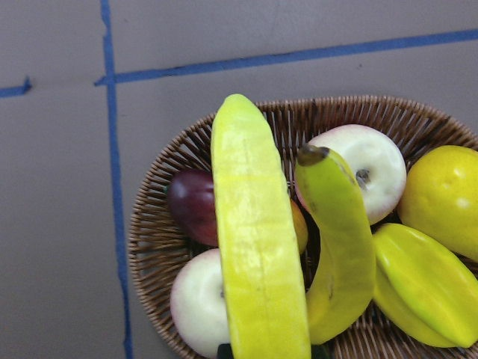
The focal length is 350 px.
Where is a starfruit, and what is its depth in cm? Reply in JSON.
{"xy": [423, 283], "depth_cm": 24.2}
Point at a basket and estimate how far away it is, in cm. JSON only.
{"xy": [160, 202], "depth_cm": 30.1}
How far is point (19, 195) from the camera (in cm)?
34.7
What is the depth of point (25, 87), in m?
0.353
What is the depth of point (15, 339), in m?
0.338
